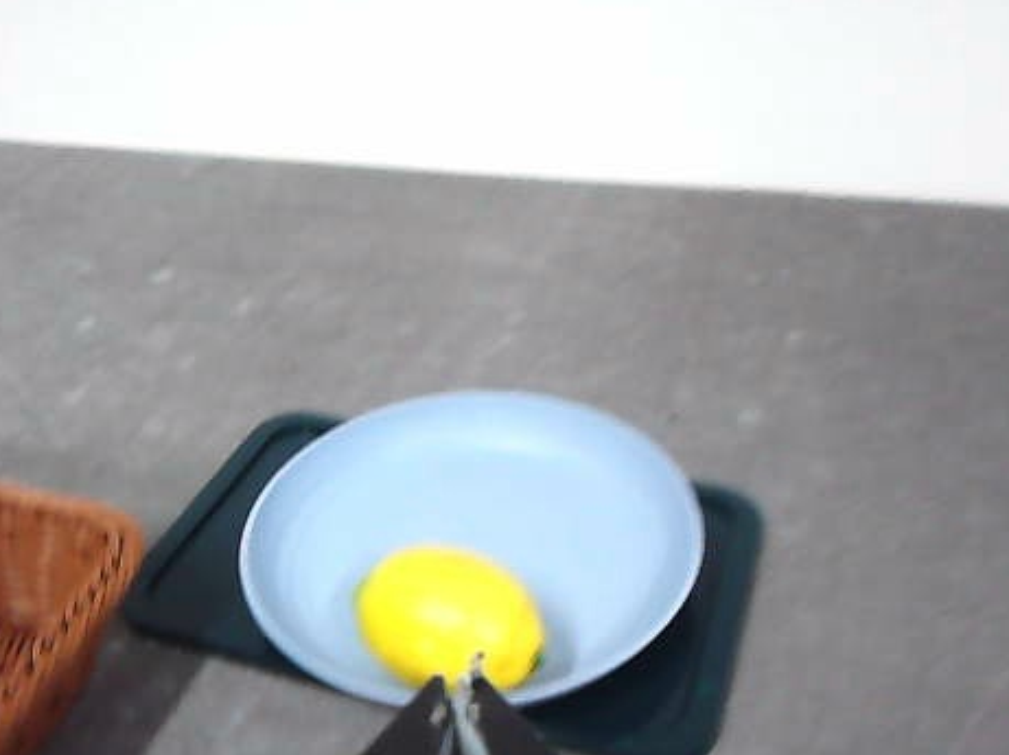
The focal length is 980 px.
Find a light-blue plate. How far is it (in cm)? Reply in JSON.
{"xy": [539, 482], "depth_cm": 47.1}
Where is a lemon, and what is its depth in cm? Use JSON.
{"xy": [436, 607], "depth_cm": 35.9}
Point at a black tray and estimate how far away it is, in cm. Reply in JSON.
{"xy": [651, 716], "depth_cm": 37.7}
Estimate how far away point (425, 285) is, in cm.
64.7
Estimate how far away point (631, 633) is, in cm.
38.7
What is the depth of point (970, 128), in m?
0.644
